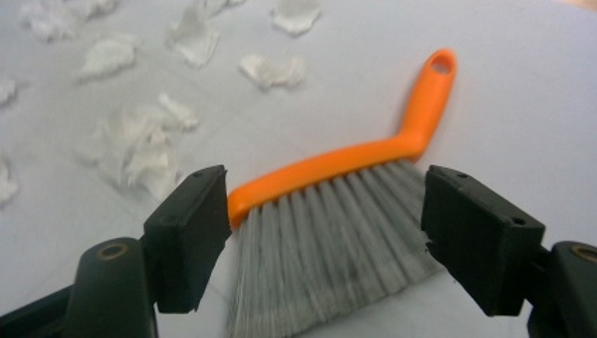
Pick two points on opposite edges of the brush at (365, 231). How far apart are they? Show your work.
Real size ≈ 7.6 cm
Opposite edges: (316, 158), (403, 286)
Apparent size = √((403 - 316)² + (286 - 158)²) = 155 px
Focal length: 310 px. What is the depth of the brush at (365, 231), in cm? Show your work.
Distance from the camera = focal length × real size / apparent size = 310 × 7.6 / 155 = 15.2 cm
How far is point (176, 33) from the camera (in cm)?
24.7
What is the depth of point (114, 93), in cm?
21.5
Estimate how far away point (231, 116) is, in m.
0.21
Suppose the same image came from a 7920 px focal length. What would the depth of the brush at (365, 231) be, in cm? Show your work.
Distance from the camera = focal length × real size / apparent size = 7920 × 7.6 / 155 = 388.3 cm
